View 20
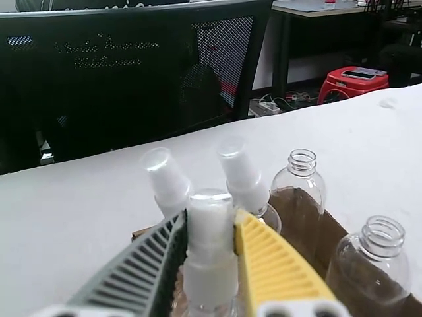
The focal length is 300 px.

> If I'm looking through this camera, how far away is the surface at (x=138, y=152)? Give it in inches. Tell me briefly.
Depth: 17.6in.
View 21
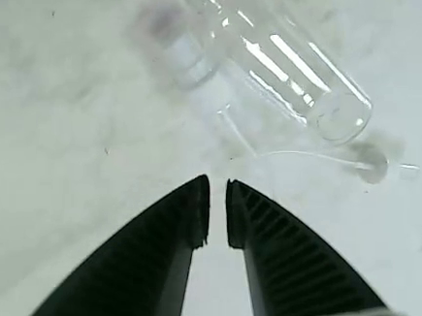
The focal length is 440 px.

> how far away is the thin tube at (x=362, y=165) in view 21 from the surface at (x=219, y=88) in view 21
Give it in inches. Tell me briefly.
Just about 4.5in.
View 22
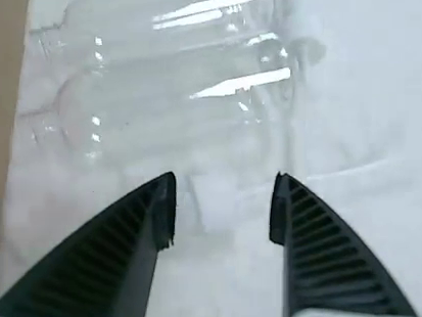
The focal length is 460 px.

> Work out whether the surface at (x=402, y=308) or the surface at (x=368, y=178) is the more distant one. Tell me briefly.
The surface at (x=368, y=178) is further away.
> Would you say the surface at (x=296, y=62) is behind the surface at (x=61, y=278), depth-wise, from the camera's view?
Yes.
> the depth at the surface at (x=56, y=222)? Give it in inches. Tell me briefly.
The surface at (x=56, y=222) sits about 7.5in away.
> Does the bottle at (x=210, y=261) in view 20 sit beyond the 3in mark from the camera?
Yes.
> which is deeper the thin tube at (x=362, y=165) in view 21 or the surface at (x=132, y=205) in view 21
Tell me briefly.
That's the thin tube at (x=362, y=165) in view 21.
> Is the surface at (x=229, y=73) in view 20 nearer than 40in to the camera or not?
Yes.
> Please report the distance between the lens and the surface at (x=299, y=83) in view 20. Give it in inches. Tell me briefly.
The camera is 94.1in from the surface at (x=299, y=83) in view 20.
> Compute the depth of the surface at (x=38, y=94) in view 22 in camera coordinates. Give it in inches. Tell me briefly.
8.6in, roughly.
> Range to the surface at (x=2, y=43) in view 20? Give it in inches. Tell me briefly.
Its depth is about 16.7in.
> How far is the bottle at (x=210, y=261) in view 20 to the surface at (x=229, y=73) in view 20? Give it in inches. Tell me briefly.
Estimated: 20.9in.
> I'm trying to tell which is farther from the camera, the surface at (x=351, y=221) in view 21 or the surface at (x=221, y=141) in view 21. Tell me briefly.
Probably the surface at (x=351, y=221) in view 21.
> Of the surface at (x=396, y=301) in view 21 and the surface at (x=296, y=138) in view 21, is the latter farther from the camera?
No.
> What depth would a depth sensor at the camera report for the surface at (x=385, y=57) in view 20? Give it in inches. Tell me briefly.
Estimated at 60.5in.
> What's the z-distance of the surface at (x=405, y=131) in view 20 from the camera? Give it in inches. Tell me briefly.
17.7in.
